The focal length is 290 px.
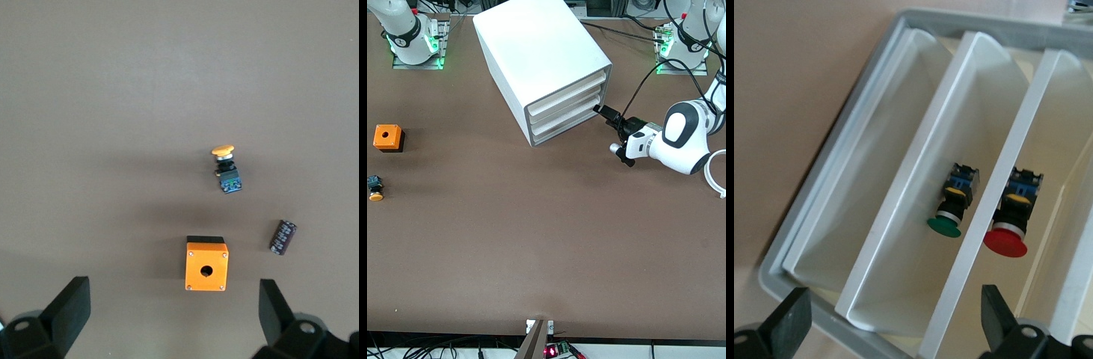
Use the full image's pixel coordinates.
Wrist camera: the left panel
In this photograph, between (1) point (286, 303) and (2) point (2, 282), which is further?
(2) point (2, 282)

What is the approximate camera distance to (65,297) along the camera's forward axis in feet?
0.420

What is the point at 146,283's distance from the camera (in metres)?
0.577

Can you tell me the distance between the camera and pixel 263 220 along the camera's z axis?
54.4cm

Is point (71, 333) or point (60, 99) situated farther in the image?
point (60, 99)

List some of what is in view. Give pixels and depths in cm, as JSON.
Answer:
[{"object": "orange box", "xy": [207, 264], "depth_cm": 49.9}]

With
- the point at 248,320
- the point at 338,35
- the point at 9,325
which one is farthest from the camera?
the point at 248,320

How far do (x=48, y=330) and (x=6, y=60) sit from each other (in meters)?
0.502

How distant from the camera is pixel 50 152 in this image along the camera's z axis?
1.703ft

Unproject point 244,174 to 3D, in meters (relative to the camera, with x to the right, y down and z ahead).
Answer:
(0.119, -0.010, 0.524)

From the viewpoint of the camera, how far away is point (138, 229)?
55.0 centimetres

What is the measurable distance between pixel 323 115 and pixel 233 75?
17.6cm

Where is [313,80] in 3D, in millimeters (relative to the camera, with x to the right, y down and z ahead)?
(232, -170, 485)

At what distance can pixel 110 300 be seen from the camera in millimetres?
585

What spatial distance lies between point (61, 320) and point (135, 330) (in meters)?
0.546

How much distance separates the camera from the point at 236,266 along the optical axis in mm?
567

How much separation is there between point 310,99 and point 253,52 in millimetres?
128

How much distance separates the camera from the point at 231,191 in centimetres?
50.5
